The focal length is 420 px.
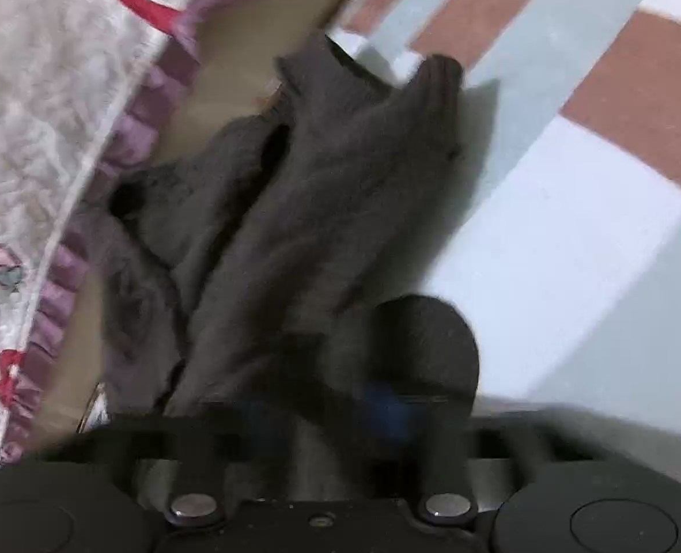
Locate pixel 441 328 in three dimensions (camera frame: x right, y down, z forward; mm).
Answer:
(36, 19, 152)

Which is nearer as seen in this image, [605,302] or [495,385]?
[605,302]

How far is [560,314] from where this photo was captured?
12.3 cm

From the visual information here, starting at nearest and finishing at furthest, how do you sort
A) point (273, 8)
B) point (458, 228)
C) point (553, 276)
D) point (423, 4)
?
point (553, 276) → point (458, 228) → point (423, 4) → point (273, 8)

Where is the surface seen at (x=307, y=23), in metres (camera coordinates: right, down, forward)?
(-0.030, -0.254, 0.380)

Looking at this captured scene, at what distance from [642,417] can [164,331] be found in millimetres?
302

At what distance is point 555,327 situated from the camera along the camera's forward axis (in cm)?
12.3

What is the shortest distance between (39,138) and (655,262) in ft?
1.62

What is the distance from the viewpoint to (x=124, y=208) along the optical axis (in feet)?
1.27

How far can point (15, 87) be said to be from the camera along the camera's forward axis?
12.14 inches

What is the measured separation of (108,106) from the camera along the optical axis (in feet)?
1.18

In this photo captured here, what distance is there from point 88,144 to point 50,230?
0.12 meters

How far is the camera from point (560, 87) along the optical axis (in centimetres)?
14.6

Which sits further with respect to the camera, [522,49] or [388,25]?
[388,25]

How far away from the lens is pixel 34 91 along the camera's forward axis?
32.0cm

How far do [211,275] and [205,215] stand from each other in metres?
0.04

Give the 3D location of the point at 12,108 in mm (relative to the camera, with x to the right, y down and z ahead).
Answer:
(-330, -174, 319)

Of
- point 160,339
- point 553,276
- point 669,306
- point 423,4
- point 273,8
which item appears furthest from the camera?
point 273,8

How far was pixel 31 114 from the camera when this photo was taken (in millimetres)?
332

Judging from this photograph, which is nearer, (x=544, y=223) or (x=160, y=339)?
(x=544, y=223)

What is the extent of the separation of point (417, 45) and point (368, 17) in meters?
0.10

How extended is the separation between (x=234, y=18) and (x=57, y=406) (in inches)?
25.00

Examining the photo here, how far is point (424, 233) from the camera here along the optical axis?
0.18m
